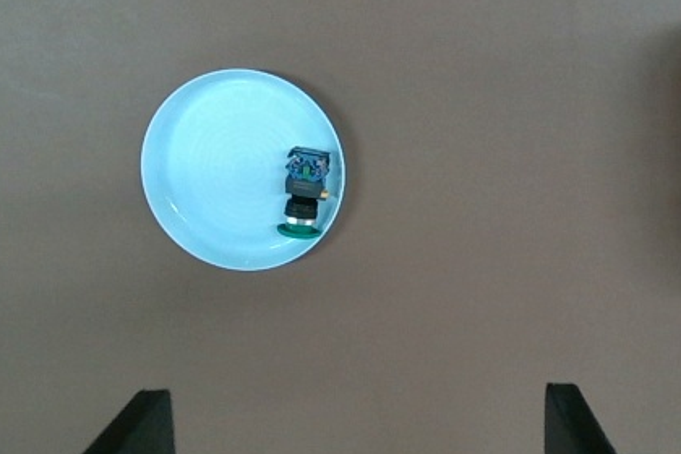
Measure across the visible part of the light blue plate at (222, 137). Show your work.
Physical span ≈ 18.3 cm
Opposite edges: (243, 70), (243, 269)
Span in the image = 269 - 70 = 199 px
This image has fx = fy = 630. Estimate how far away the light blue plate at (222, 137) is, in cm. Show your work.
Distance = focal length × physical span / span in the image = 630 × 18.3 / 199 = 57.9 cm
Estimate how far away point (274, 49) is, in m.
0.561
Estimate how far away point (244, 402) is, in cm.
62.1
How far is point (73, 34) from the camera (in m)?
0.564
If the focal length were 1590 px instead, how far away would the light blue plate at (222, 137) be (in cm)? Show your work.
Distance = focal length × physical span / span in the image = 1590 × 18.3 / 199 = 146.2 cm
